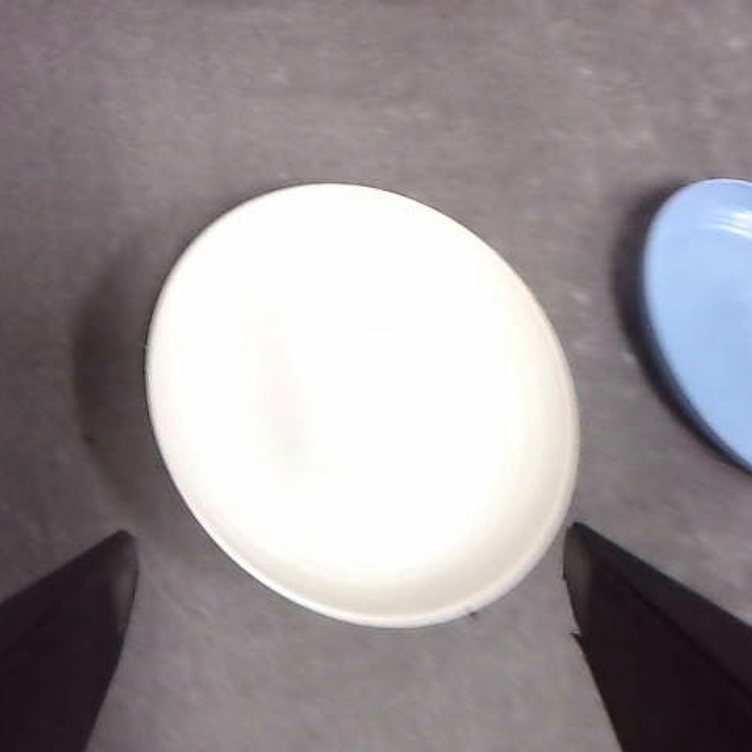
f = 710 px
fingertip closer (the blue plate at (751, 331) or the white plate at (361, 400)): the white plate
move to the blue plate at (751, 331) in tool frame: 249 mm to the right, then 59 mm down, then 326 mm forward
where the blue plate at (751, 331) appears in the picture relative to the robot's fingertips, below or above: above
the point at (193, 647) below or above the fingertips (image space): below
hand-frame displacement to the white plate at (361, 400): 3 mm to the right, then 61 mm down, then 215 mm forward
